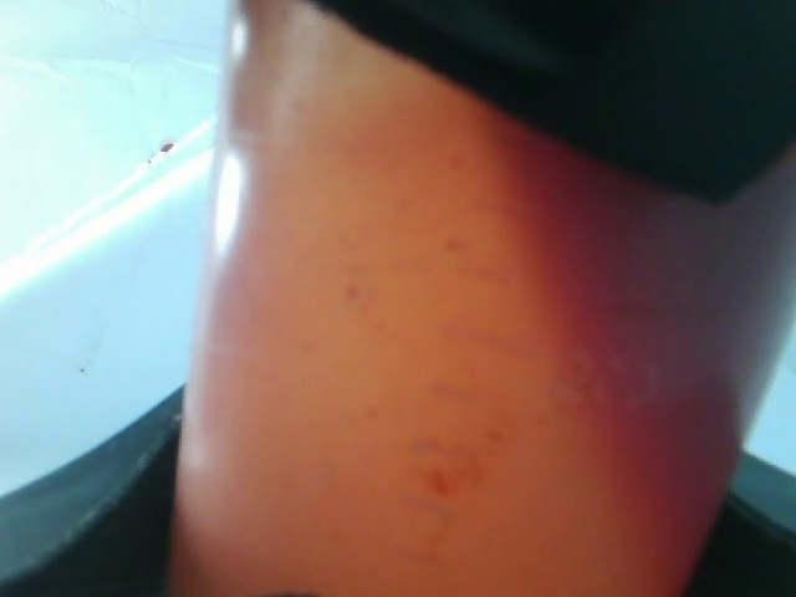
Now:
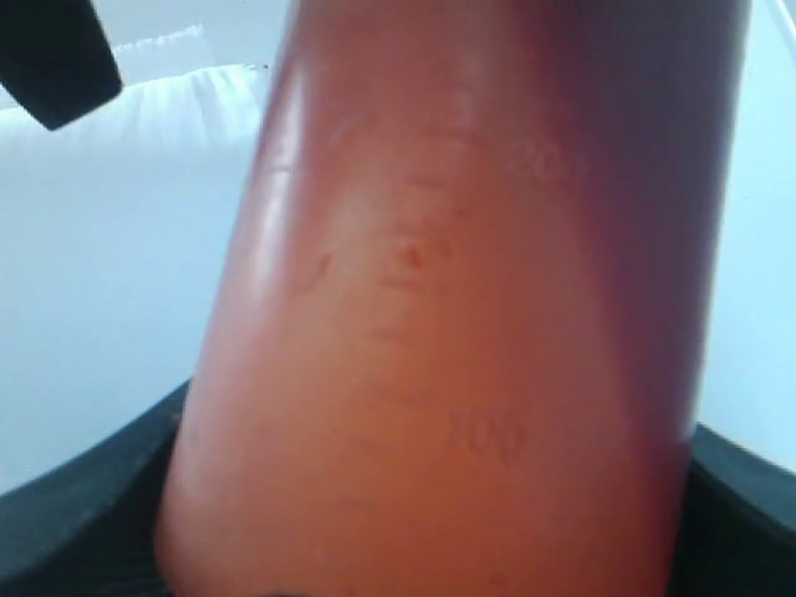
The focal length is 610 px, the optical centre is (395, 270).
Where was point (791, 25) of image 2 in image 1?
out of view
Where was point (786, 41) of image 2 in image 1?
out of view
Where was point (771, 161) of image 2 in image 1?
out of view
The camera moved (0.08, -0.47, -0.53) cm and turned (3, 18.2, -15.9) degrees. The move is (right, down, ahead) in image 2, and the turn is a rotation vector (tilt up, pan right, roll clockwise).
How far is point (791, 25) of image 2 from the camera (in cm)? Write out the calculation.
Match in image 1: out of view, so can't triangulate
Estimated depth ≈ 23.1 cm
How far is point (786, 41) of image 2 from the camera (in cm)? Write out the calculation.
Match in image 1: out of view, so can't triangulate
Estimated depth ≈ 23.4 cm
